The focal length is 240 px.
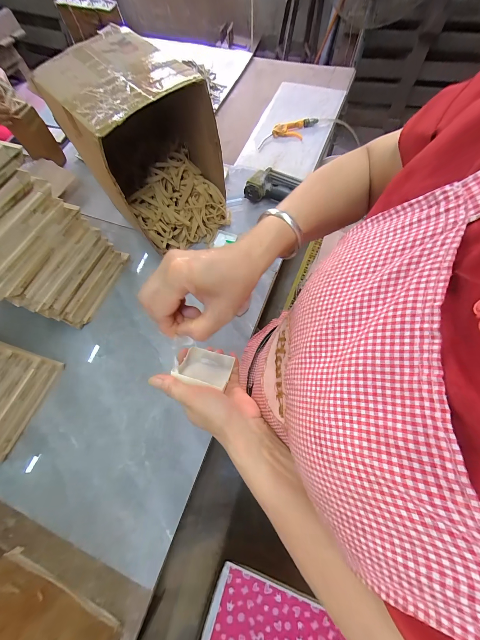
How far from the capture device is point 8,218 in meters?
0.447

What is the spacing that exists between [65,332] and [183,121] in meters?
0.631

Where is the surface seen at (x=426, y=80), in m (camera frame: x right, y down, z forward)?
(1.429, -1.836, 1.833)

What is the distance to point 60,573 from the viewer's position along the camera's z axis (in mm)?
510

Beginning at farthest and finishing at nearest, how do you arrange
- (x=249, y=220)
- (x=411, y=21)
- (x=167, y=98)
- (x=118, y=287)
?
(x=411, y=21) → (x=249, y=220) → (x=118, y=287) → (x=167, y=98)

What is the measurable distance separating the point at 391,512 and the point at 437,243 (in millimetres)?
151

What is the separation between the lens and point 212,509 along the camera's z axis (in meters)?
1.062

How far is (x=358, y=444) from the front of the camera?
13.7 cm

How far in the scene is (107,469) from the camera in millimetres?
557

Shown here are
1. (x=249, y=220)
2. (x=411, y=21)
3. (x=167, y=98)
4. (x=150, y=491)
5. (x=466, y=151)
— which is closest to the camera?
(x=466, y=151)

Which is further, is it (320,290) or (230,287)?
(230,287)

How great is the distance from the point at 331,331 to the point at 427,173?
0.128 m

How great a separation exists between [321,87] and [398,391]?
4.775 ft

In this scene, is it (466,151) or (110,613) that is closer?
(466,151)

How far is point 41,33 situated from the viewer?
1.684 meters

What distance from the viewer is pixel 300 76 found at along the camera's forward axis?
3.666 ft

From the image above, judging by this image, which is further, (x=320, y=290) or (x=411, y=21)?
(x=411, y=21)

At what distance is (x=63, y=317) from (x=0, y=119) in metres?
0.657

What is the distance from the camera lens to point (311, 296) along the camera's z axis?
0.673 feet

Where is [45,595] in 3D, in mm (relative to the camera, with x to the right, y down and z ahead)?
(-376, 534, 463)

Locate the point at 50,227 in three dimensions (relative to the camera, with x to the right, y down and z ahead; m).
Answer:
(-0.411, -0.201, 0.518)

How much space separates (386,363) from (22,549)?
2.716 ft

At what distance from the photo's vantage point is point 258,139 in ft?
3.213
